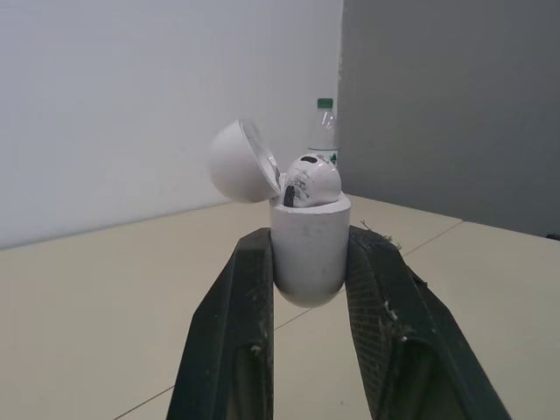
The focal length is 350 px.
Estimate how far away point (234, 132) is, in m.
0.08
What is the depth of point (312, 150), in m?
0.71
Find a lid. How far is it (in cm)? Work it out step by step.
Location: (243, 170)
Edges: (222, 129), (258, 200)
Size in the image = sqrt((258 - 222)^2 + (200 - 129)^2) = 80 px
Physical size: about 1.9 cm
Depth = focal length * physical size / size in the image = 350 * 1.9 / 80 = 8.3 cm
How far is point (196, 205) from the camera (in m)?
0.71
